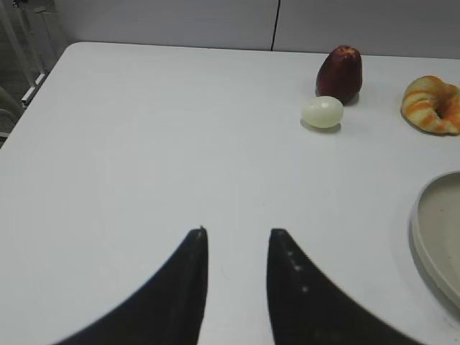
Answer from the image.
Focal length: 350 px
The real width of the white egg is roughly 54 mm.
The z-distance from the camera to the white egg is 474 mm.
